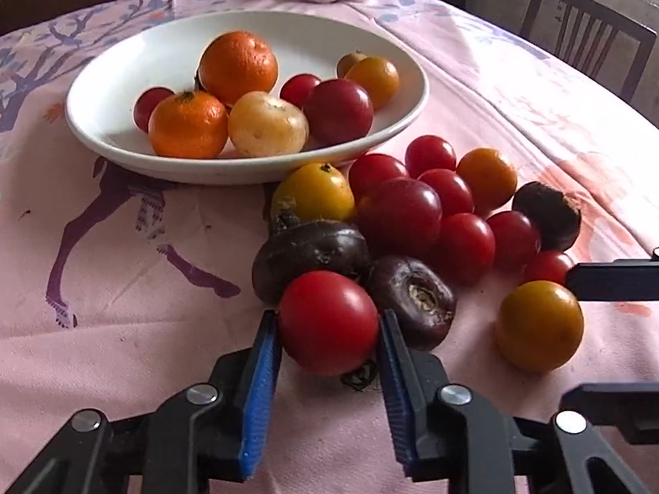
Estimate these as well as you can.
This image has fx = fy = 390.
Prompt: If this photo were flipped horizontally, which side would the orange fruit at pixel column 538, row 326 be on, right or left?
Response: left

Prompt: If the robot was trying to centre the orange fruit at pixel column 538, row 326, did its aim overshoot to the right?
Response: no

